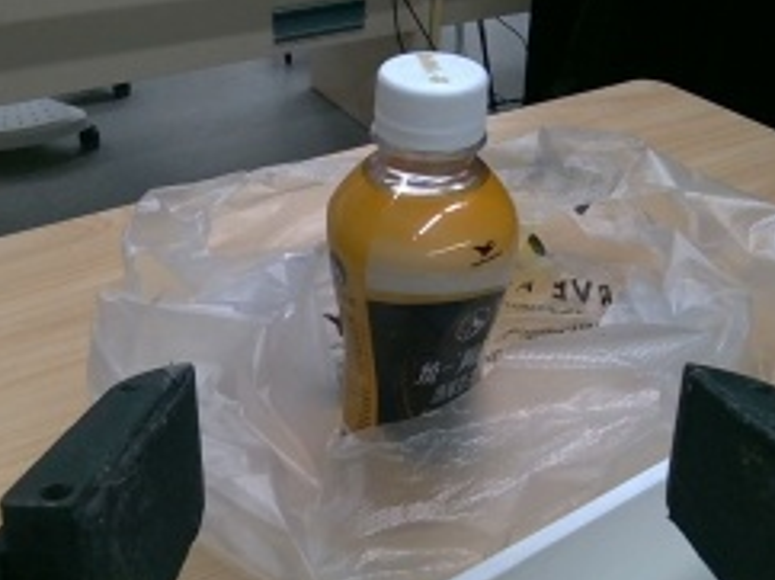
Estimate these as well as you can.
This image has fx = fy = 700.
### Grasp planning: width of the white cap?
roughly 28mm

### I need to know which of the bottle and the crinkled plastic bag is farther from the camera.
Farther: the crinkled plastic bag

### Find the distance between the bottle located at (x=421, y=203) and the crinkled plastic bag located at (x=674, y=273).
roughly 196mm

